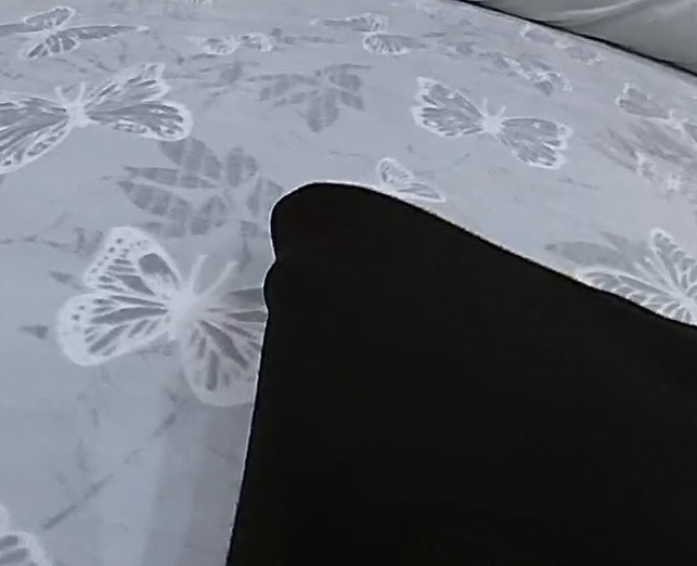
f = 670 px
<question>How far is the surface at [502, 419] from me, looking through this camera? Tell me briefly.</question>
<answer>The surface at [502, 419] sits about 18.7 centimeters away.</answer>
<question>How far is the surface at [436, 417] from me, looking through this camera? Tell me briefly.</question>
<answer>The surface at [436, 417] sits about 18.2 centimeters away.</answer>
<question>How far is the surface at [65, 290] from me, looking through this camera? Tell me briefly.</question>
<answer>The surface at [65, 290] sits about 27.2 centimeters away.</answer>
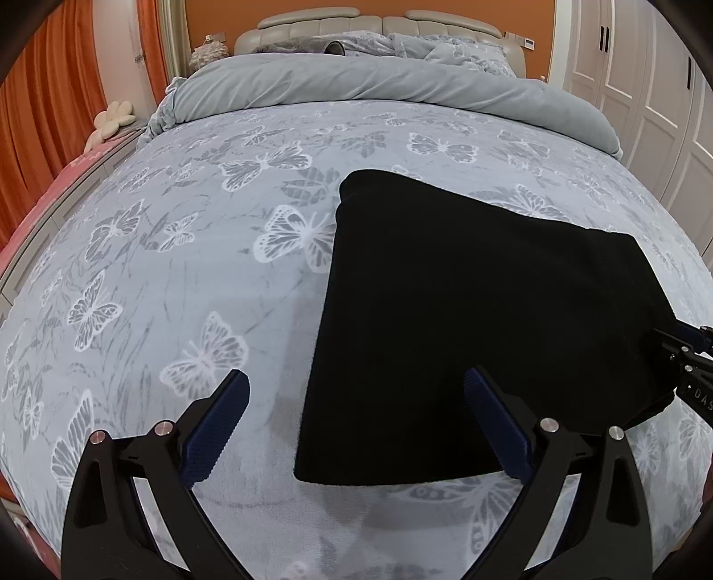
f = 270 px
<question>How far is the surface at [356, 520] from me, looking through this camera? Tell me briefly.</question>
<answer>The surface at [356, 520] sits about 11.1 centimeters away.</answer>
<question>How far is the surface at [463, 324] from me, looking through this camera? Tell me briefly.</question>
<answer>The surface at [463, 324] sits about 14.2 centimeters away.</answer>
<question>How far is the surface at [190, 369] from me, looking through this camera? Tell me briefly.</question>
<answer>The surface at [190, 369] sits about 17.0 centimeters away.</answer>
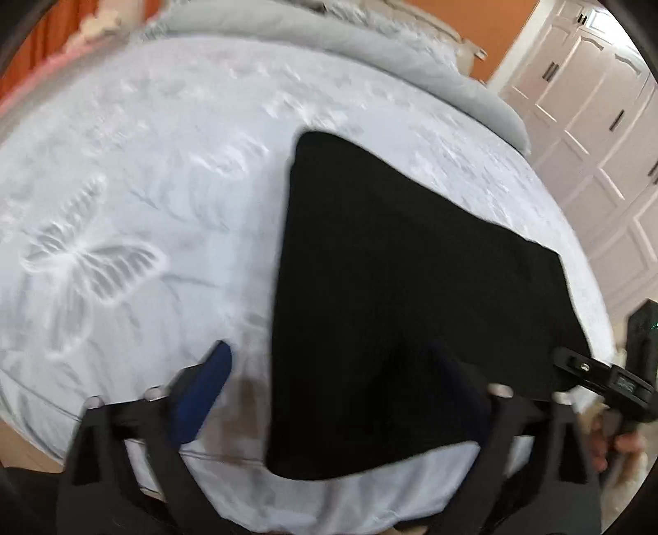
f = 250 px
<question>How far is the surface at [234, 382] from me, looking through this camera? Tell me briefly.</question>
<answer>The surface at [234, 382] sits about 12.2 centimeters away.</answer>
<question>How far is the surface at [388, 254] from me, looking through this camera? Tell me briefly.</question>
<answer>The surface at [388, 254] sits about 18.1 centimeters away.</answer>
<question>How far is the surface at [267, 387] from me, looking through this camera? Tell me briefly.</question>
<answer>The surface at [267, 387] sits about 12.6 centimeters away.</answer>
